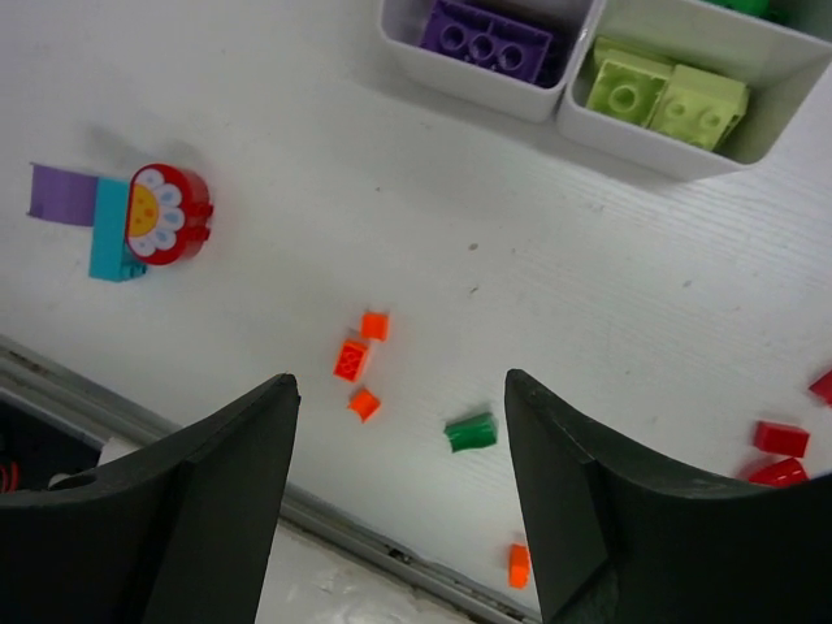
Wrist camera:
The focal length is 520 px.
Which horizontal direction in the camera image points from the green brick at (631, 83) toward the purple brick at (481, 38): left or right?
left
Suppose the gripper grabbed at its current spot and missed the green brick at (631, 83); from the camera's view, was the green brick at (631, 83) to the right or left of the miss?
right
